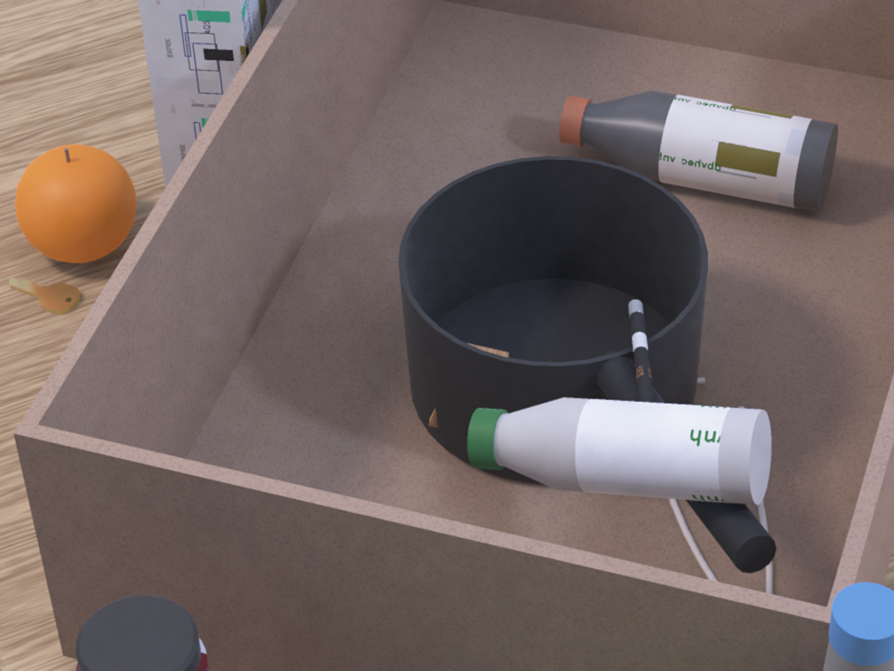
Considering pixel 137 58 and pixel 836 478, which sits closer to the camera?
pixel 836 478

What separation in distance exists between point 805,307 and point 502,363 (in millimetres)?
246

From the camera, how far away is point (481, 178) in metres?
1.411

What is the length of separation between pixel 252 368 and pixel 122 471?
277mm

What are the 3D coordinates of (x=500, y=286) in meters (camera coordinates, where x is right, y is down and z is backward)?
(0.032, -0.029, -1.473)

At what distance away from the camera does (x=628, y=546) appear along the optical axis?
4.378ft

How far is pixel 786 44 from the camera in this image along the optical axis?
1.620 metres

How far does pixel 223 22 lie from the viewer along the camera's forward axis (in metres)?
1.392

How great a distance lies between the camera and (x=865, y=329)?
4.750ft

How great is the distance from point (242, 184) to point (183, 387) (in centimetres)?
12.0

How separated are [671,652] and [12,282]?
549 millimetres

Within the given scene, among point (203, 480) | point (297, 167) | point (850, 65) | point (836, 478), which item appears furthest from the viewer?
point (850, 65)

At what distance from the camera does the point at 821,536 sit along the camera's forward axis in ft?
4.380

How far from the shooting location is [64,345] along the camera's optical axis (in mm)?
1463

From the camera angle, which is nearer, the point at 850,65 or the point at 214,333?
the point at 214,333

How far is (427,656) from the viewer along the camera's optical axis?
119.3cm

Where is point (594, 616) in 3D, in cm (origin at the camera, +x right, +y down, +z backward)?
(6.8, 12.8, -113.0)
